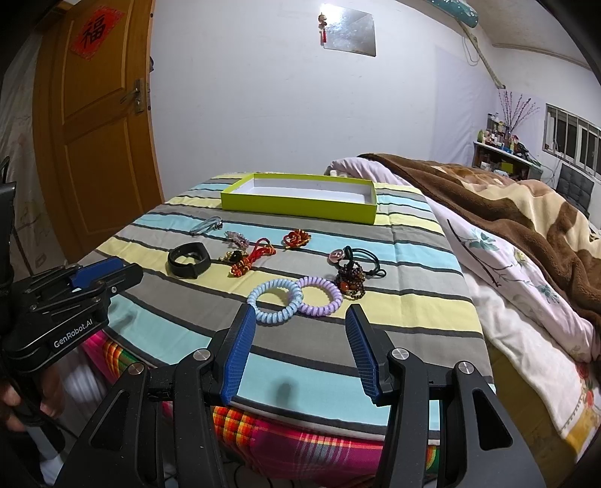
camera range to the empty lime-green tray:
374mm
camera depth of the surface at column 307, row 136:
1372mm
